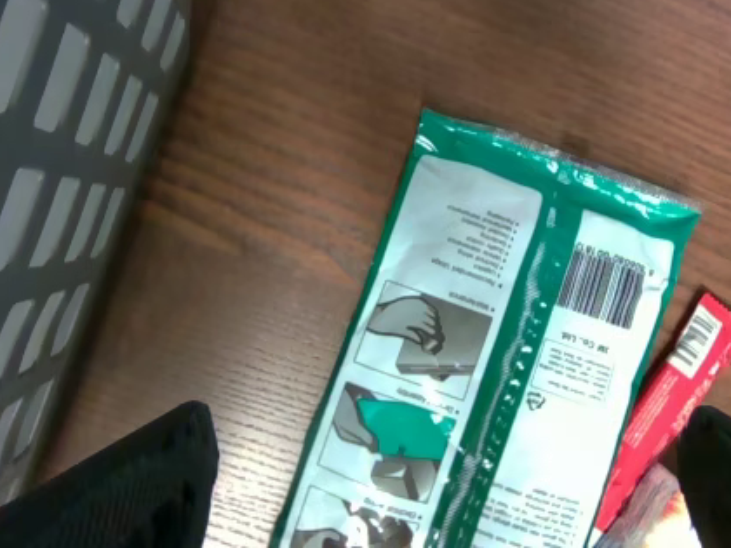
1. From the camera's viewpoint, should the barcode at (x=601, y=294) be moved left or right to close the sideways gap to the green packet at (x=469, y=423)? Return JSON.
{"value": "left"}
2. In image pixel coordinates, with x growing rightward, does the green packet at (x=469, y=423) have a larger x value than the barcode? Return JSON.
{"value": "no"}
